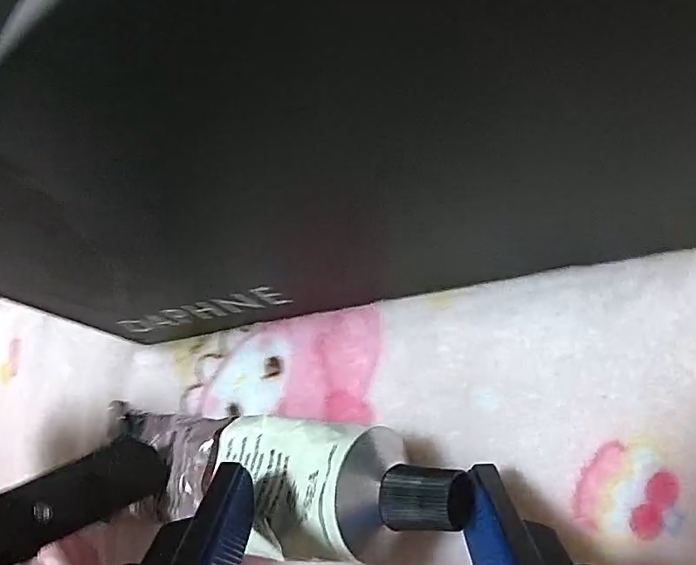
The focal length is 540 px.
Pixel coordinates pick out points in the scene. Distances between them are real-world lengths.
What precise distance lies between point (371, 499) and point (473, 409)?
3.0cm

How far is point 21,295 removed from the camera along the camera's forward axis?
14.4 cm

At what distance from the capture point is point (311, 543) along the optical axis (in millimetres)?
110

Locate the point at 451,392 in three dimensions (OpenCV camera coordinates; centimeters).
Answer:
(2.3, 2.5, 11.9)

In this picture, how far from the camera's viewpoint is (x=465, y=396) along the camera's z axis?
117mm

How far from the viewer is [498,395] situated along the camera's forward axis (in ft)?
0.371

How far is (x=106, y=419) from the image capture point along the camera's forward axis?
17.1 cm

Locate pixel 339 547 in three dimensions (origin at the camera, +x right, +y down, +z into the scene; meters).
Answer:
(-0.002, 0.057, 0.107)

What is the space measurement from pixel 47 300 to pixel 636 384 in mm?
161

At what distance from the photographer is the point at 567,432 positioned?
102 mm

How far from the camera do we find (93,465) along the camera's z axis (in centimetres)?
13.9

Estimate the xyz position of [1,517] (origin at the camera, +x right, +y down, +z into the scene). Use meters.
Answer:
(-0.097, 0.062, 0.117)

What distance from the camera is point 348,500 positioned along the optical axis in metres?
0.109

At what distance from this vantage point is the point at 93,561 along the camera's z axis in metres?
0.156

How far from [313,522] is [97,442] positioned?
0.332 ft
